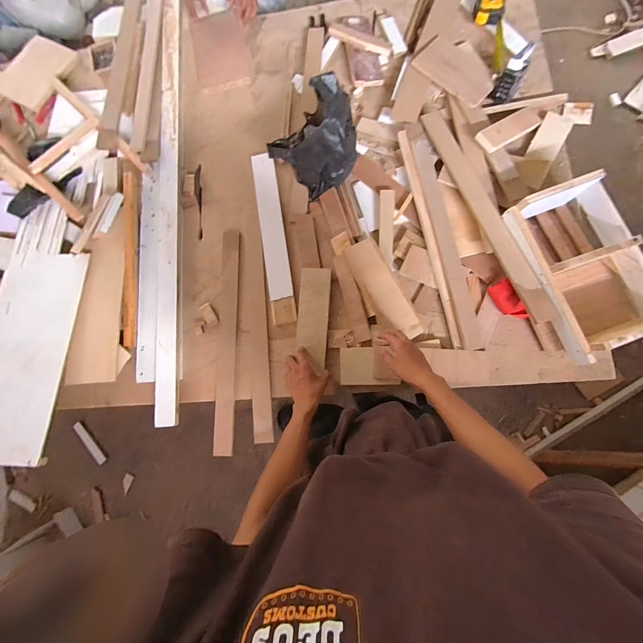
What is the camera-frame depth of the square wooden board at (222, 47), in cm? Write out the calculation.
Opposite edges: (213, 14), (228, 89)
Actual size across the view: about 24.0 cm
Size in the image = sqrt((228 - 213)^2 + (89 - 14)^2) = 76 px
Focal length: about 290 px
Depth = focal length * actual size / size in the image = 290 * 24.0 / 76 = 91.6 cm
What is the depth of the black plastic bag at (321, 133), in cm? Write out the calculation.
Opposite edges: (269, 157), (343, 88)
Actual size across the view: about 25.0 cm
Size in the image = sqrt((343 - 269)^2 + (157 - 88)^2) = 101 px
Depth = focal length * actual size / size in the image = 290 * 25.0 / 101 = 71.8 cm
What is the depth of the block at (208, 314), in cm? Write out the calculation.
Opposite edges: (203, 304), (213, 324)
Actual size across the view: about 6.0 cm
Size in the image = sqrt((213 - 203)^2 + (324 - 304)^2) = 22 px
Depth = focal length * actual size / size in the image = 290 * 6.0 / 22 = 79.1 cm
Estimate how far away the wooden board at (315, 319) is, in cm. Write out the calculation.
Opposite edges: (324, 269), (317, 371)
Actual size across the view: about 26.4 cm
Size in the image = sqrt((324 - 317)^2 + (371 - 269)^2) = 102 px
Depth = focal length * actual size / size in the image = 290 * 26.4 / 102 = 75.1 cm
